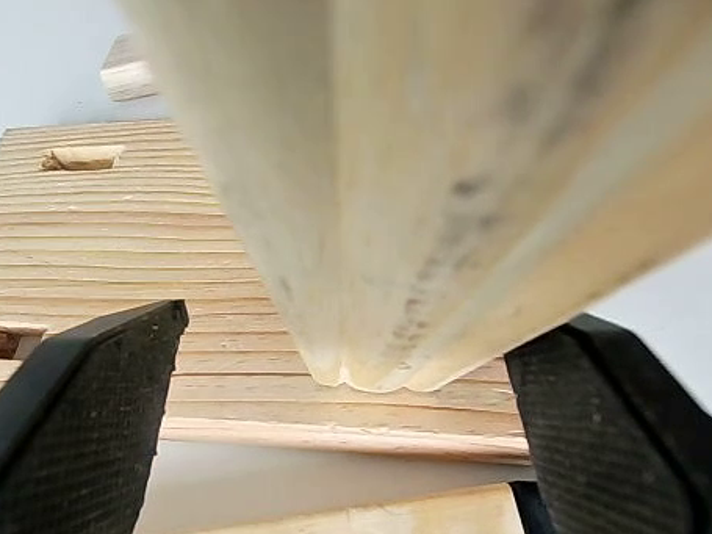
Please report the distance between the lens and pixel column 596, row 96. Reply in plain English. The depth is 43 millimetres.
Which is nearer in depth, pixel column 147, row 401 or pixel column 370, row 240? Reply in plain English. Should be pixel column 370, row 240.
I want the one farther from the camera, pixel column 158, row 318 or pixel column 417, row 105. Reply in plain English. Pixel column 158, row 318.
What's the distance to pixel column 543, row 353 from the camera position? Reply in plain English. Approximately 79 millimetres.
